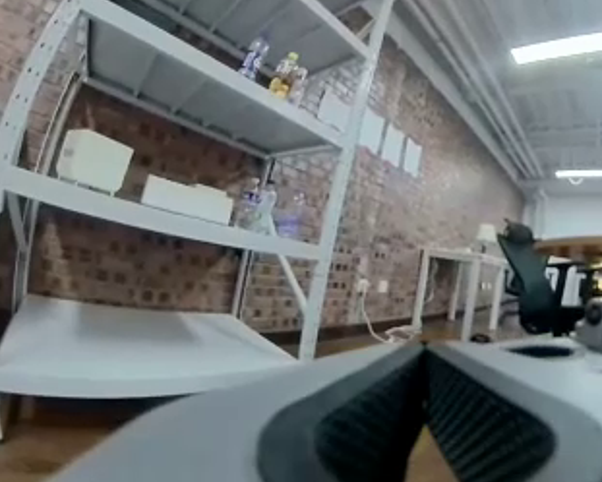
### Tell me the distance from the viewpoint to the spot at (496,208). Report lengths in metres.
About 3.192m.

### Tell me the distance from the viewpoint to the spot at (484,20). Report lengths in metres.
About 1.727m.

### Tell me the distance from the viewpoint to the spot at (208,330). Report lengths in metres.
About 1.184m.

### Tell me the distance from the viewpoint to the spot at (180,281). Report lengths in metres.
About 1.322m.

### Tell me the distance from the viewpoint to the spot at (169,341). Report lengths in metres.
About 0.990m.

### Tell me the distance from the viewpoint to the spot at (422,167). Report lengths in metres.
About 2.194m.

